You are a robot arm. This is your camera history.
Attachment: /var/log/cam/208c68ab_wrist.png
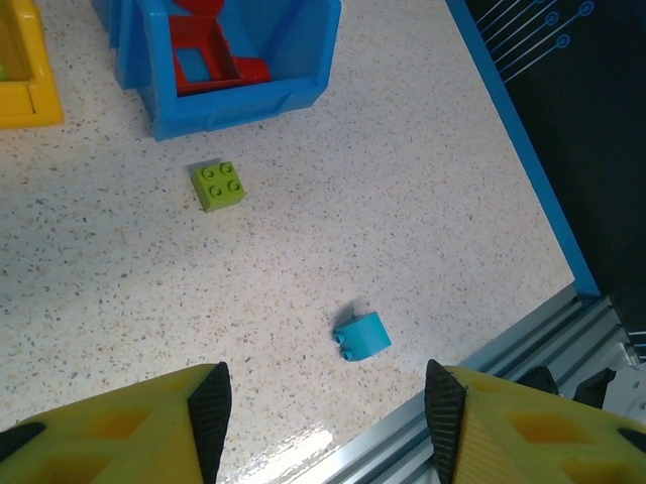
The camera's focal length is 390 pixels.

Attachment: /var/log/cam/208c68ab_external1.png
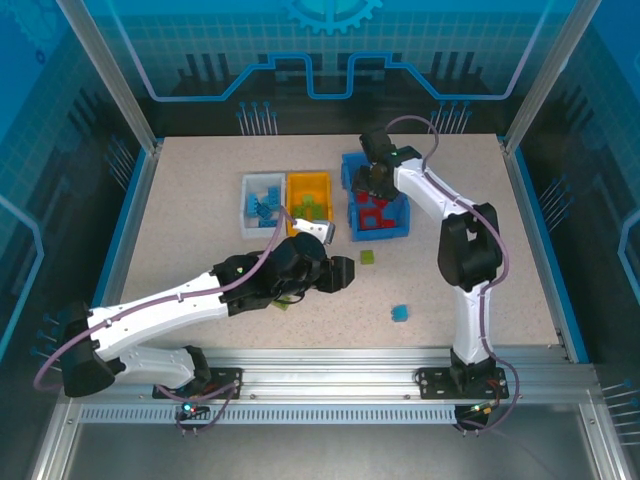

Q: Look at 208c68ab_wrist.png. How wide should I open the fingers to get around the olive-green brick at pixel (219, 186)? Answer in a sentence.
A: The olive-green brick at pixel (219, 186) has a width of 1.4 inches.
